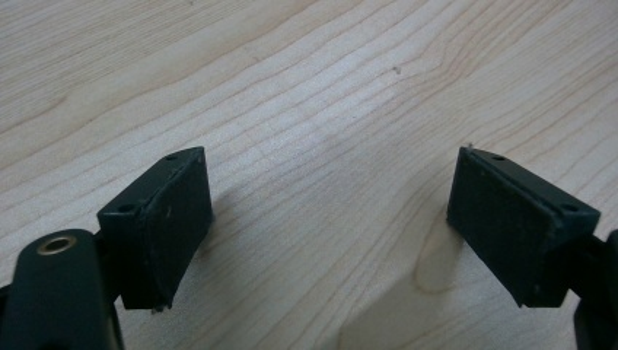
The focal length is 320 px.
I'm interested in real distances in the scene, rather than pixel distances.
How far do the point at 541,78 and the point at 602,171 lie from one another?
4.5cm

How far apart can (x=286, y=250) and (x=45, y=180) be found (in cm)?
9.2

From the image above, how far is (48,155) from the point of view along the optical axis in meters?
0.12

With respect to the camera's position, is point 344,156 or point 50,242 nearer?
point 50,242

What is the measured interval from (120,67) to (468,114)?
5.78 inches

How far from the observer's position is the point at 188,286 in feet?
0.33

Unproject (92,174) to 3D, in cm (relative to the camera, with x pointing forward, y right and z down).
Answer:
(11.5, -8.0, 0.0)

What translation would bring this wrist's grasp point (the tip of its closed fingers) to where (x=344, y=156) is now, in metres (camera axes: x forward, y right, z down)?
(0.006, 0.003, -0.009)

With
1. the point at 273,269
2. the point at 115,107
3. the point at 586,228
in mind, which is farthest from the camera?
the point at 115,107

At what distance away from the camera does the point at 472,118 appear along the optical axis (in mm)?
125

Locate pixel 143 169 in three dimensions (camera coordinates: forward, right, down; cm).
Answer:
(11.6, -6.1, -0.2)

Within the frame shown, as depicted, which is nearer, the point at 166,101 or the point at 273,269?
the point at 273,269

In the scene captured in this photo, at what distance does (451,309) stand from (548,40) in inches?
5.13

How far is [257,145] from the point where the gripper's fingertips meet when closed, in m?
0.03

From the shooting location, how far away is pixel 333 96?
5.07 inches

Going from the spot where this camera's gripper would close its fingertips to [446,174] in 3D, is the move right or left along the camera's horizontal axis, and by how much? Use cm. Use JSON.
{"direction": "right", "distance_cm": 4.0}

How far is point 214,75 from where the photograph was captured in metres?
0.13

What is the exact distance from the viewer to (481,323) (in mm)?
97

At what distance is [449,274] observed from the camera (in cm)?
10.2

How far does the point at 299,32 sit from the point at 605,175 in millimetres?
134

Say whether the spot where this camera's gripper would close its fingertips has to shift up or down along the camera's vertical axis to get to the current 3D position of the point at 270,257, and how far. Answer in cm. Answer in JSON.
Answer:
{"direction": "down", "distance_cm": 2.5}

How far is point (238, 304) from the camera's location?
0.324 feet

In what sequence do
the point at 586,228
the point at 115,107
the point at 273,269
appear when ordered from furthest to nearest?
the point at 115,107 → the point at 273,269 → the point at 586,228

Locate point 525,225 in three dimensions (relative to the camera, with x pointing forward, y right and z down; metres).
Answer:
(0.069, 0.047, 0.011)

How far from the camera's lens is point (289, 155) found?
118 millimetres

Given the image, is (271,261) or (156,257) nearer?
(156,257)
